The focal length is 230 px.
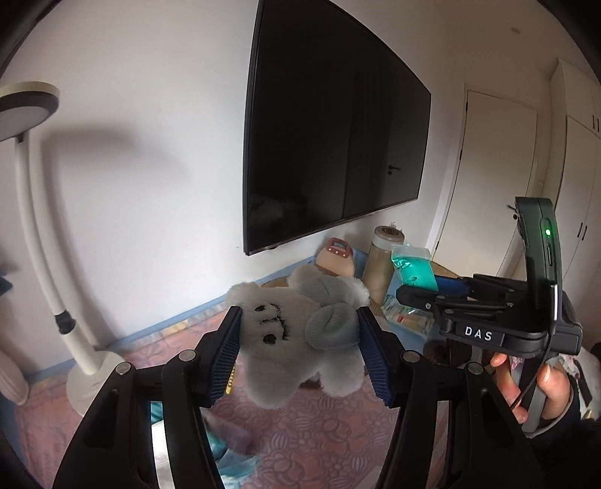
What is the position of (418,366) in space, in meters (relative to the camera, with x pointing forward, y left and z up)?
(0.064, -0.041, -0.039)

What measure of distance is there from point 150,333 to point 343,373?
0.45 m

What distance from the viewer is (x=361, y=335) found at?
0.10 meters

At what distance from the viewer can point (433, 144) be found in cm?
105.5

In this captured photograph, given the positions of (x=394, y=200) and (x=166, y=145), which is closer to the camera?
(x=166, y=145)

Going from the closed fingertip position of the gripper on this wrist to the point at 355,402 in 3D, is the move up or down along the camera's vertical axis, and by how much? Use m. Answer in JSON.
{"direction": "down", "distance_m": 0.199}

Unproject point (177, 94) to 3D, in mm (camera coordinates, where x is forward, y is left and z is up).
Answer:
(281, 200, 262)

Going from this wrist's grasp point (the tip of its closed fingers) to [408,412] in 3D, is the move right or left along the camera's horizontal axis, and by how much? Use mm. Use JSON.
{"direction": "right", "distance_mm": 31}

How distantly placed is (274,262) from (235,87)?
0.43 m

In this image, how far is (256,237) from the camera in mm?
393

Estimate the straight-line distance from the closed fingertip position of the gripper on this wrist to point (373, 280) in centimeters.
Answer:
37.3

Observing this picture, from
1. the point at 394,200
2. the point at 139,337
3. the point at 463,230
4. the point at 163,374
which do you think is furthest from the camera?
the point at 463,230

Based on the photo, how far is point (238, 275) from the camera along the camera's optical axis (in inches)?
21.15

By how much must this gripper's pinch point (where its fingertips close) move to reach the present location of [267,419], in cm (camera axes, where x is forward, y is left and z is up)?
(13.8, 4.3, -20.7)

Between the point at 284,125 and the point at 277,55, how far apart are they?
12.8 cm

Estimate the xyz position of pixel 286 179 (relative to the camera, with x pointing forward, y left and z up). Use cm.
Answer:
(39.0, 2.0, 12.5)

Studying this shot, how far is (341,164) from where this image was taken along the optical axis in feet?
1.58

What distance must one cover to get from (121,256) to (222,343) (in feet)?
1.21

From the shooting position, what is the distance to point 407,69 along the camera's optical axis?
54.7 centimetres

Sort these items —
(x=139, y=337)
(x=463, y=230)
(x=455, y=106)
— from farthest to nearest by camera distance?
1. (x=463, y=230)
2. (x=455, y=106)
3. (x=139, y=337)

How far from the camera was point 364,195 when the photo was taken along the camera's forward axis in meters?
0.60

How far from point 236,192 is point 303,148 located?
0.531 feet

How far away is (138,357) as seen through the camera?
1.064 ft

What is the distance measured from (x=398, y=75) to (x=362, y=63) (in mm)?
228

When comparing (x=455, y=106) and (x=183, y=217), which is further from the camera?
(x=455, y=106)

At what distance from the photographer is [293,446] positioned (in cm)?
23.2

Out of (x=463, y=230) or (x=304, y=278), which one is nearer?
(x=304, y=278)
